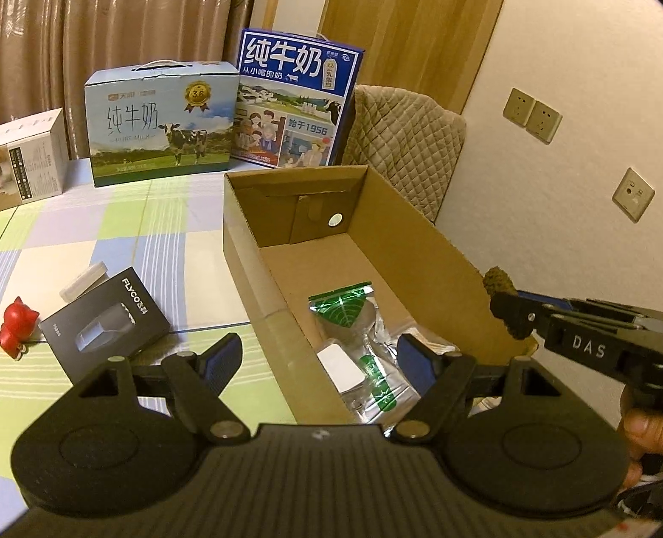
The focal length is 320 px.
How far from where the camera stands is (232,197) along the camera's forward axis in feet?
1.031

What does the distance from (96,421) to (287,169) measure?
365 millimetres

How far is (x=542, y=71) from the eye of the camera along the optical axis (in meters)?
0.549

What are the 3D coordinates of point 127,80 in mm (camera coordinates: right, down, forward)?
(-318, -297, 355)

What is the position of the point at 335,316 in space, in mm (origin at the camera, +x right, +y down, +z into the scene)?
(5, 56, 373)

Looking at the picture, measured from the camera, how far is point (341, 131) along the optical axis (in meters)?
0.553

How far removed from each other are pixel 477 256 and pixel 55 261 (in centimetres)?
99.5

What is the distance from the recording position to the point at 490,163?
77.4 cm

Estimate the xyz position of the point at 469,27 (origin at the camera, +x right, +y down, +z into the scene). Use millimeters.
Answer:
(378, -643, 606)

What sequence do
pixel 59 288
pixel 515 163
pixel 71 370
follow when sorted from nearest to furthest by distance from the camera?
pixel 71 370
pixel 59 288
pixel 515 163

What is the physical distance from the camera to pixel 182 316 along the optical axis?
0.341m

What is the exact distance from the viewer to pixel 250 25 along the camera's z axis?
1000 millimetres

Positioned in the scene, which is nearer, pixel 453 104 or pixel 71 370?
pixel 71 370

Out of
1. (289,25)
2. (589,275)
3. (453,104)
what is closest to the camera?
(589,275)

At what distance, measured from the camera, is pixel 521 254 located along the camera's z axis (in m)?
0.740

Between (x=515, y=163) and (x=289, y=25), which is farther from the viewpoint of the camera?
(x=515, y=163)

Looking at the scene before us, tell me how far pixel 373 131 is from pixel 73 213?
2.146 ft

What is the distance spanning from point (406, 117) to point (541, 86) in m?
0.382

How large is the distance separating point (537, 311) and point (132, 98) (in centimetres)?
57.9

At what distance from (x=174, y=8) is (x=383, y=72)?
0.981 m

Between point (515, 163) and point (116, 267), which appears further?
point (515, 163)

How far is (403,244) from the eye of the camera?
41.7cm

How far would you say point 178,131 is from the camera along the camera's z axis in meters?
0.469
